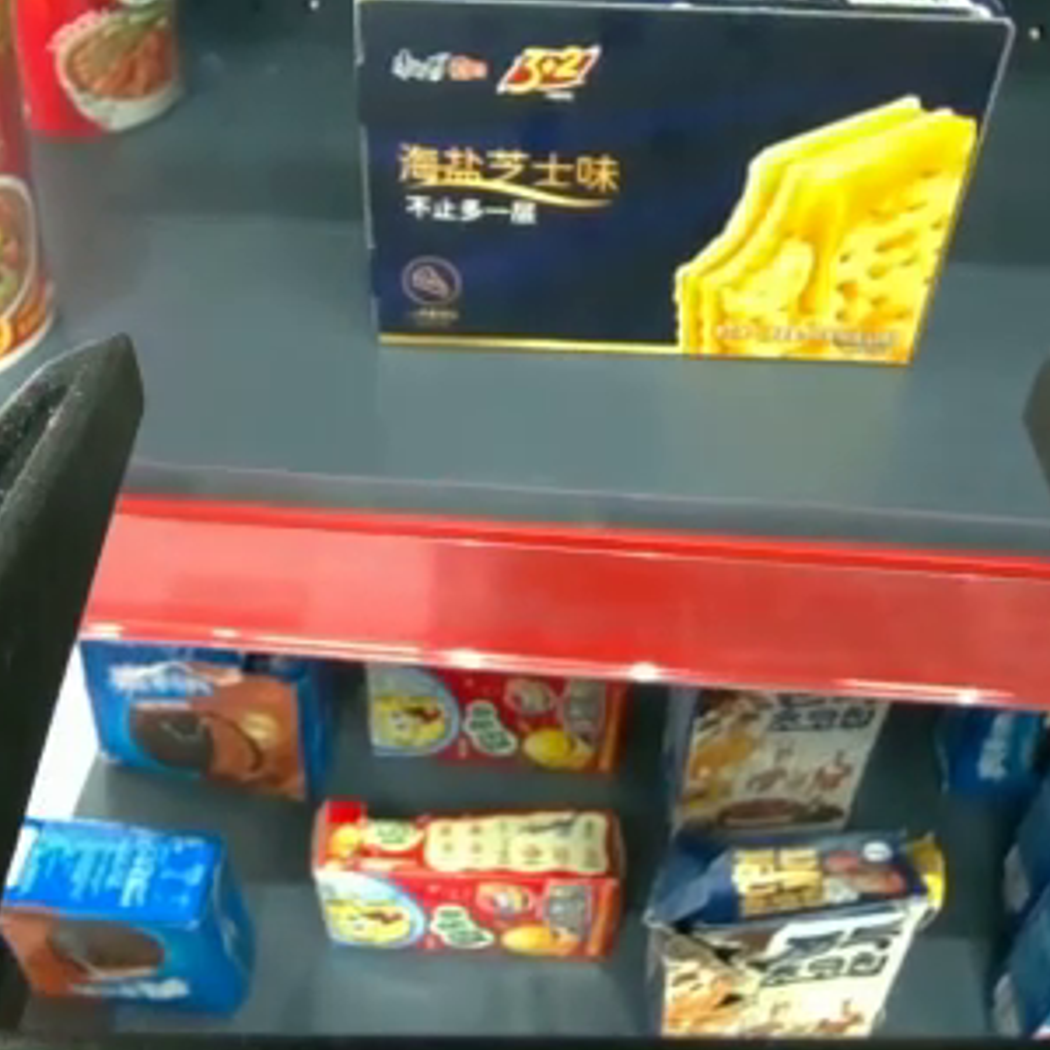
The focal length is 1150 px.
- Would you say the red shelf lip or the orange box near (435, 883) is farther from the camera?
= orange box
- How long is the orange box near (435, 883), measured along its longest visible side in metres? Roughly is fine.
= 0.15
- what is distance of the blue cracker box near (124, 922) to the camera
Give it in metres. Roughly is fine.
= 0.54
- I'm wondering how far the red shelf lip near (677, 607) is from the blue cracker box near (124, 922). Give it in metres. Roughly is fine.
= 0.38
